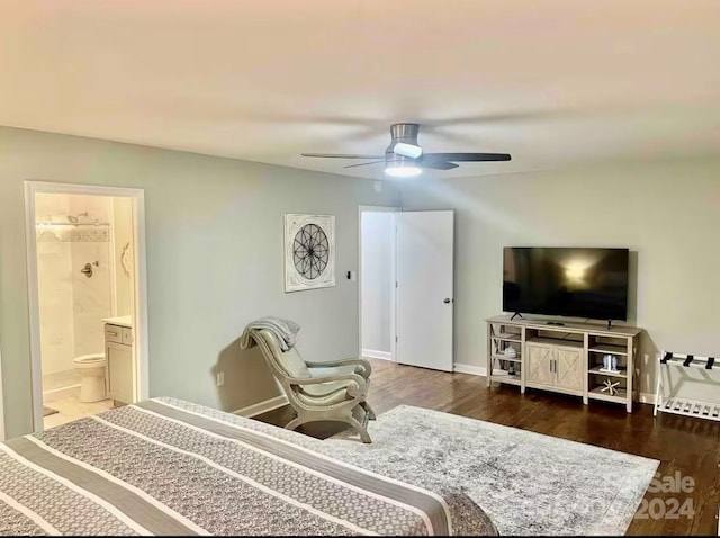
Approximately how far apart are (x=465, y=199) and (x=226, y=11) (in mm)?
5077

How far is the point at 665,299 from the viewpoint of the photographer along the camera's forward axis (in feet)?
17.0

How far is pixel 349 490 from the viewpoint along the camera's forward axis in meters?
1.92

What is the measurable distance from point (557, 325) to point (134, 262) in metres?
4.04

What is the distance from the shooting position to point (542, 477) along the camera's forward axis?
3613 millimetres

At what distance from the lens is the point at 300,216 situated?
17.8ft

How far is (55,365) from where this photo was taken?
221 inches

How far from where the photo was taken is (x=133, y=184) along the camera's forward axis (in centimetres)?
400

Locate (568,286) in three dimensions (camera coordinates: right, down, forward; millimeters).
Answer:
(2172, 181, 5574)

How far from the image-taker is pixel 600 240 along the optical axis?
5.55m

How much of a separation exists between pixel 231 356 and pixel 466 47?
11.9ft

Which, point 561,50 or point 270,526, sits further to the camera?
point 561,50

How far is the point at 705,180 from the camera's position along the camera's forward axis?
494 centimetres

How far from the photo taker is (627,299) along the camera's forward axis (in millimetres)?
5312

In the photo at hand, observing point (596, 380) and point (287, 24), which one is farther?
point (596, 380)

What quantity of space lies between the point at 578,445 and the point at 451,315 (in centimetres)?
254

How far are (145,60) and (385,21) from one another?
99 cm

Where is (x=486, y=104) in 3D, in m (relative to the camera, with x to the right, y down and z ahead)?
(0.66, -0.86, 2.80)

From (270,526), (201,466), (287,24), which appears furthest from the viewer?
(201,466)

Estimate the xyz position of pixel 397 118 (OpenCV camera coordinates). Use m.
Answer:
(0.22, -0.89, 3.17)

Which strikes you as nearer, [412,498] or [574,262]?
[412,498]

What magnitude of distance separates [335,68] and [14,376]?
2853 mm

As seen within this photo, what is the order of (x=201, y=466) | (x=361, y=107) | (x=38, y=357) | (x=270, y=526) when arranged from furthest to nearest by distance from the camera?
1. (x=38, y=357)
2. (x=361, y=107)
3. (x=201, y=466)
4. (x=270, y=526)
